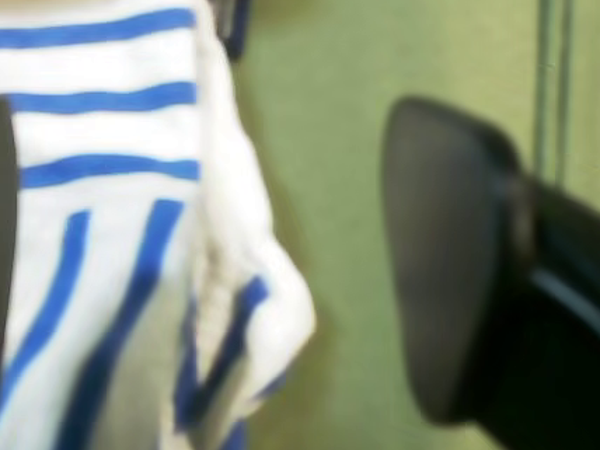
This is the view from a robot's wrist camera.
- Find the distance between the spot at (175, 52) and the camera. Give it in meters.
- Approx. 0.167 meters
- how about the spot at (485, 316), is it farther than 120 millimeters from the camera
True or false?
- False
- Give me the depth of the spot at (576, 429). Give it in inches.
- Approx. 3.0 inches
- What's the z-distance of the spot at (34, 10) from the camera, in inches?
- Approx. 6.7 inches
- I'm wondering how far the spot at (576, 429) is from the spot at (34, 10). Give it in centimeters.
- Approx. 14.4 centimeters
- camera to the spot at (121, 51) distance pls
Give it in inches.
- Approx. 6.6 inches
